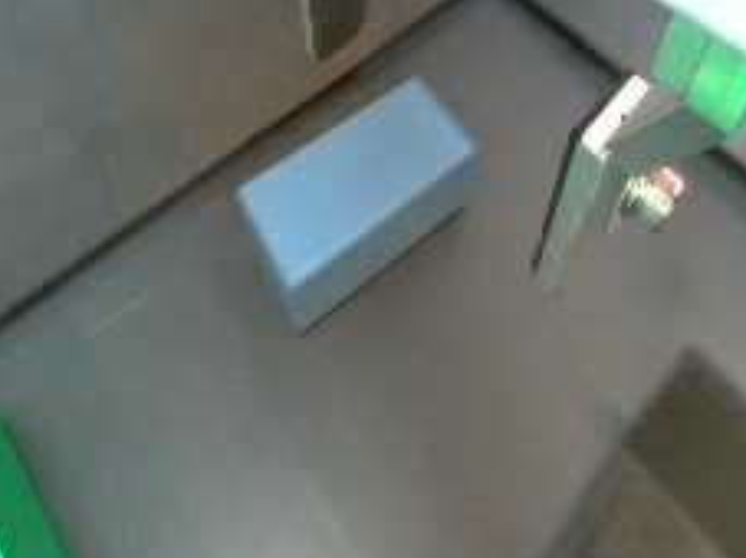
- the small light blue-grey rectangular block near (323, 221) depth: 22cm.
